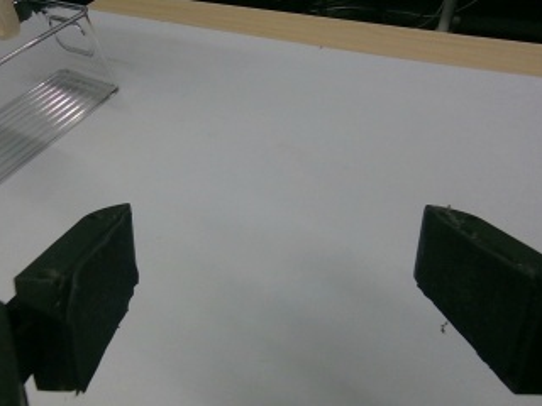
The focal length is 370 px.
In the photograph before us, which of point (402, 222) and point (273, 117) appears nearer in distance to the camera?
point (402, 222)

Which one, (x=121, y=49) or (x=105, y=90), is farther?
(x=121, y=49)

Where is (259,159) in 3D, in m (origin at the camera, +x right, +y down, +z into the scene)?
(-0.008, -0.030, 0.256)

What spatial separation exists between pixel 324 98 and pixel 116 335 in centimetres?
22.2

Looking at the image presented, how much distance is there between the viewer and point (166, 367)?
0.172 meters

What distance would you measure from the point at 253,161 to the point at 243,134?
0.031 meters

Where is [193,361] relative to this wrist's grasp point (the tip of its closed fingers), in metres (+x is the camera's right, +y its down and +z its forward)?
(-0.037, 0.069, 0.060)

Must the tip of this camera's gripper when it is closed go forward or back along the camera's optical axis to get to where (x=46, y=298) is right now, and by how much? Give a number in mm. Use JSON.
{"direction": "back", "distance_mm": 53}

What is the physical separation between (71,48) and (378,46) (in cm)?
29.6

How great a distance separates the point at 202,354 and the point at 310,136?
16.4 centimetres

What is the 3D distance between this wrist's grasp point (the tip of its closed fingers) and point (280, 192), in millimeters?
124

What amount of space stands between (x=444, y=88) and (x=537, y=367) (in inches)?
10.10

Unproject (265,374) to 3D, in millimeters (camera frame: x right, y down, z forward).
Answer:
(-3, 78, 167)

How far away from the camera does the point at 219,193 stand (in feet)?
0.785

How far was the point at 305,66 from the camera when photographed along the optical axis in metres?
0.325

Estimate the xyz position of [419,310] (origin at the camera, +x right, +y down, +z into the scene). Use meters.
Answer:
(0.070, 0.051, 0.181)

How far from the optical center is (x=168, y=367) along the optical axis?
17.2 centimetres

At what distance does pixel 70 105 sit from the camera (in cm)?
32.3

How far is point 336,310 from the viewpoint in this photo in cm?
18.4

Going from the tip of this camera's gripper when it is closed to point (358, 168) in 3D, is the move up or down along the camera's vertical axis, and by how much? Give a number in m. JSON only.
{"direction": "up", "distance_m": 0.029}

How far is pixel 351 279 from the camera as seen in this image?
7.62 inches

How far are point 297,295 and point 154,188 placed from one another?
12.3cm

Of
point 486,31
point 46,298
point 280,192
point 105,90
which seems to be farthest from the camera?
point 486,31

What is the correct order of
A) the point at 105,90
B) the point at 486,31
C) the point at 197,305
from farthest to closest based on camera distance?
the point at 486,31 > the point at 105,90 > the point at 197,305

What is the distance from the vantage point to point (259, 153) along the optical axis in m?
0.261

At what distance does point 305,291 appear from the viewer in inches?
7.53
